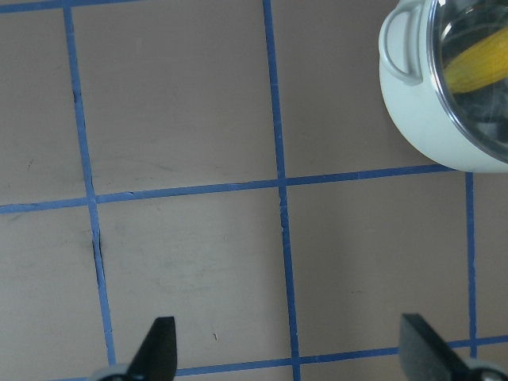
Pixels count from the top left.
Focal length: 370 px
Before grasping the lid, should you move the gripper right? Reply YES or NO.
YES

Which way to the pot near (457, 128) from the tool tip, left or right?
right

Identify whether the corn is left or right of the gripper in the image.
right

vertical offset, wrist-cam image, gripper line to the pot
up: 96 millimetres

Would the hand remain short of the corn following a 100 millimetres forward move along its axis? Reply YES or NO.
YES

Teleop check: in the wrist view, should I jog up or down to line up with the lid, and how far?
up: 212 millimetres

